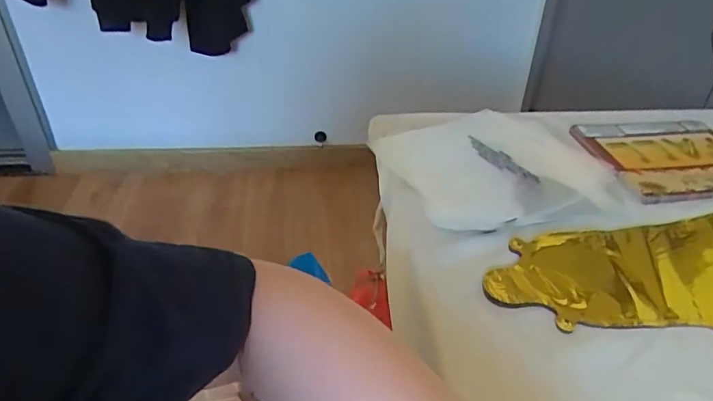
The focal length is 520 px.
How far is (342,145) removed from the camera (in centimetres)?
194.2

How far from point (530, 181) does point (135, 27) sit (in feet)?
4.181

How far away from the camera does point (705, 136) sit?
65.7cm

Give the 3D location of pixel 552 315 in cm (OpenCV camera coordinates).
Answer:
(15.8, 9.3, 40.4)

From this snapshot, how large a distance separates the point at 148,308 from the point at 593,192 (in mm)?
453

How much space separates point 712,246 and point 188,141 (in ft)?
6.123

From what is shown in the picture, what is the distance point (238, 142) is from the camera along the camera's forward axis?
6.936ft

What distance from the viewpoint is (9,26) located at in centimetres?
164.3

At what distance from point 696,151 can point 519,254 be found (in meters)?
0.346

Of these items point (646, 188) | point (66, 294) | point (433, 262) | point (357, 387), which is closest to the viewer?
point (66, 294)

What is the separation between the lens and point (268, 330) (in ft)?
1.022

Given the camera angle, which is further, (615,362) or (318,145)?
(318,145)

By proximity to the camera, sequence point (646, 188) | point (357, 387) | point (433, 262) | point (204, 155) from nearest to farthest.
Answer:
point (357, 387) → point (433, 262) → point (646, 188) → point (204, 155)

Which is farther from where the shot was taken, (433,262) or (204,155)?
(204,155)

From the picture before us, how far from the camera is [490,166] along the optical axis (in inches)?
23.35

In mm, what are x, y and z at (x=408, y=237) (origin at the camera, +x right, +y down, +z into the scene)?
(49, 35, 480)

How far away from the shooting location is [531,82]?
6.583 ft

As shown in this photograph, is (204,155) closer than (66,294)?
No

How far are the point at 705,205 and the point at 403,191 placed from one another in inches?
13.10

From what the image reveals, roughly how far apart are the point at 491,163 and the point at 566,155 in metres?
0.093

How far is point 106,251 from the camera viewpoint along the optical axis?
274mm

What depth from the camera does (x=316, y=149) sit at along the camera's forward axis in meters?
1.974

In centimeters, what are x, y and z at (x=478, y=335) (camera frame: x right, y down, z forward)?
(9.1, 10.1, 37.7)
